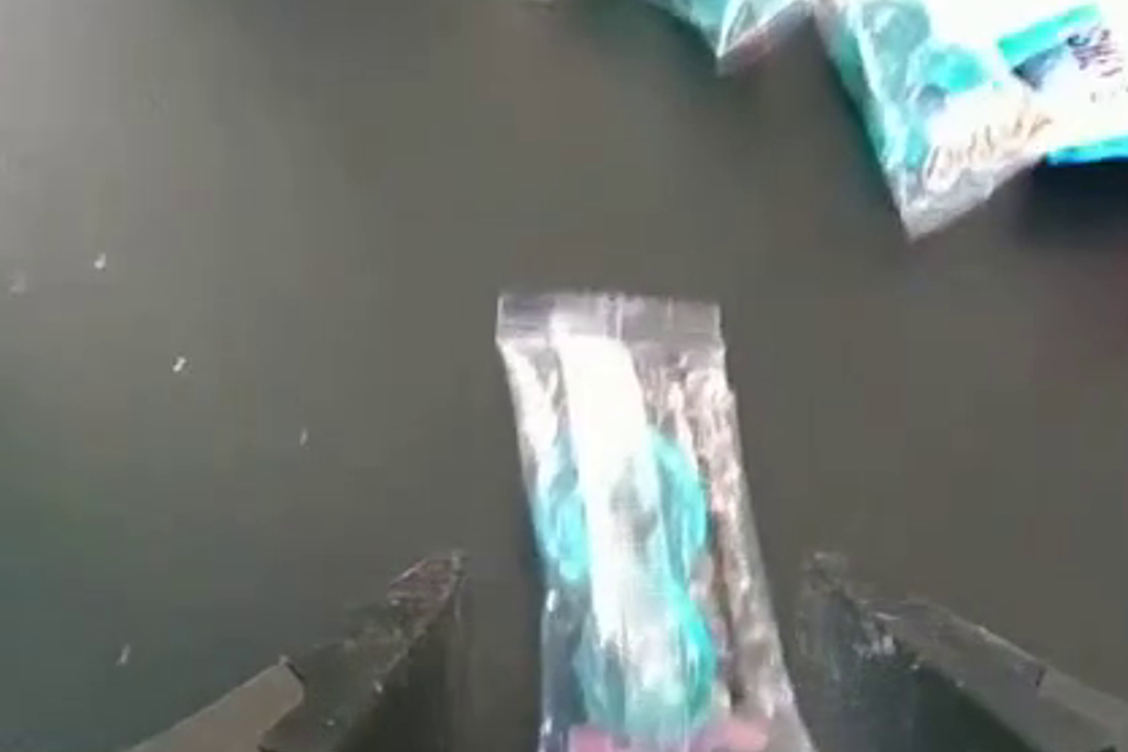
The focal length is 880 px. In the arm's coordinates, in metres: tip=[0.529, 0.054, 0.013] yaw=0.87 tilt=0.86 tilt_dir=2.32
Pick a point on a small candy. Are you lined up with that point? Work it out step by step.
Small candy: pixel (628, 564)
Where the gripper would land, going straight down: (627, 627)
Gap right in the image ≈ 0.000 m
Gap up in the image ≈ 0.009 m
Image right, in the arm's axes = (cos(yaw), sin(yaw)) = (cos(0.87), sin(0.87)) = (0.645, 0.764)
Image up, in the arm's axes = (-sin(yaw), cos(yaw)) = (-0.764, 0.645)
Move = gap right × image right + gap up × image up = 0.000 × (0.645, 0.764) + 0.009 × (-0.764, 0.645) = (-0.007, 0.006) m
Goal = tip + move = (0.529, 0.054) + (-0.007, 0.006) = (0.522, 0.060) m
Length of the move = √((-0.007)² + 0.006²) = 0.009 m
Lined up (within 0.02 m)? 0.009 < 0.02, so yes
